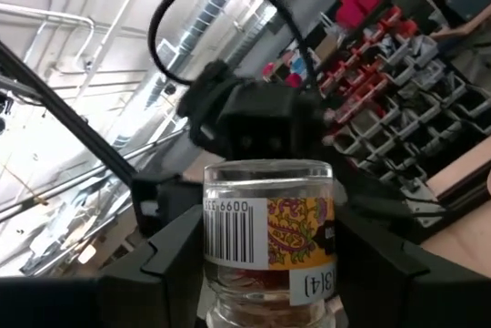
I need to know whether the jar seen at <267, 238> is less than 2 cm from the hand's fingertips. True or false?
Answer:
False
